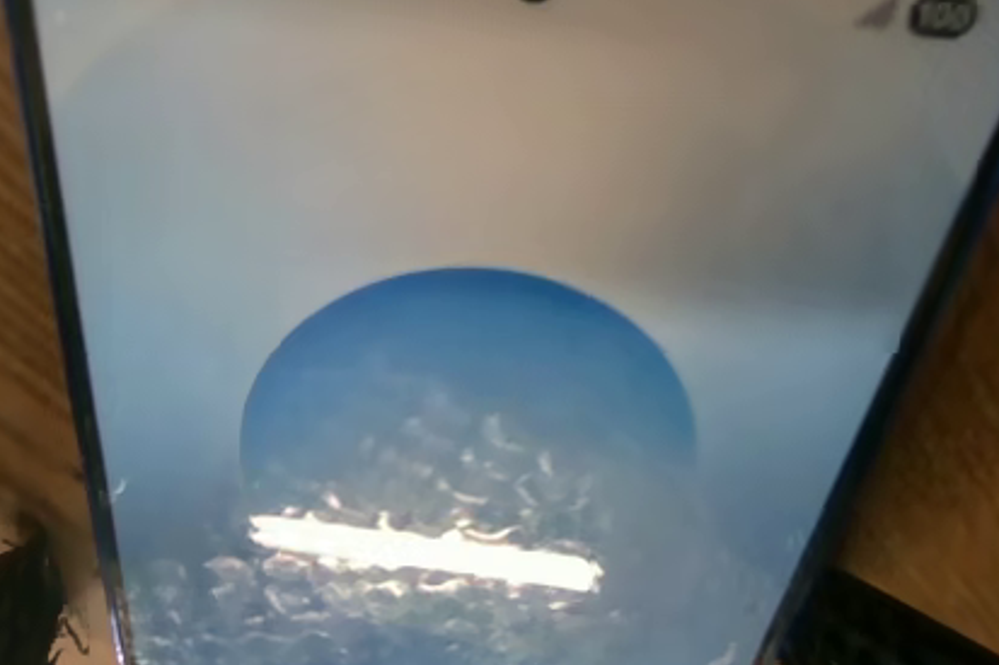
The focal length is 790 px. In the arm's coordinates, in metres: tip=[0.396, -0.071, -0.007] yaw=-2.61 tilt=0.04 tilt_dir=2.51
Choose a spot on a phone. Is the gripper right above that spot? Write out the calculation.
Phone: pixel (518, 170)
Going straight down, the gripper lands at: (429, 603)
Gap right in the image ≈ 0.007 m
Gap up in the image ≈ 0.055 m
Image right, in the arm's axes = (cos(yaw), sin(yaw)) = (cos(-2.61), sin(-2.61)) = (-0.862, -0.507)
Image up, in the arm's axes = (-sin(yaw), cos(yaw)) = (0.507, -0.862)
Move = gap right × image right + gap up × image up = 0.007 × (-0.862, -0.507) + 0.055 × (0.507, -0.862) = (0.022, -0.051) m
Target = tip + move = (0.396, -0.071) + (0.022, -0.051) = (0.418, -0.122) m
Distance to move = √(0.022² + (-0.051)²) = 0.056 m
Lined up (within 0.02 m)? 0.056 ≥ 0.02, so no
